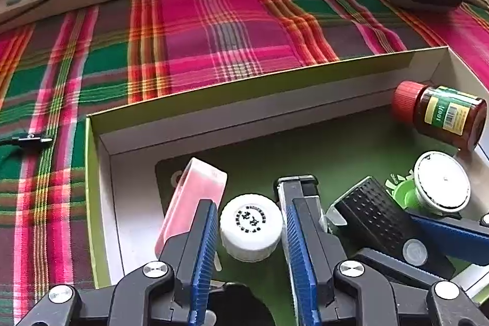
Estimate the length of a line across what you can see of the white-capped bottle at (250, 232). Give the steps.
Actual size ~ 3.0 cm
Edges: (249, 263), (252, 194)
Apparent size = sqrt((252 - 249)**2 + (263 - 194)**2) = 69 px
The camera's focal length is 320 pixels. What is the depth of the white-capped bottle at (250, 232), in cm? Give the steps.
Depth = focal length * actual size / apparent size = 320 * 3.0 / 69 = 13.9 cm
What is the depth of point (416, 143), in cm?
18.1
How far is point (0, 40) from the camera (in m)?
0.250
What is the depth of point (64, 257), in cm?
12.8
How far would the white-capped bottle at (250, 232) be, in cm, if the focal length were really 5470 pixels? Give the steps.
Depth = focal length * actual size / apparent size = 5470 * 3.0 / 69 = 237.8 cm
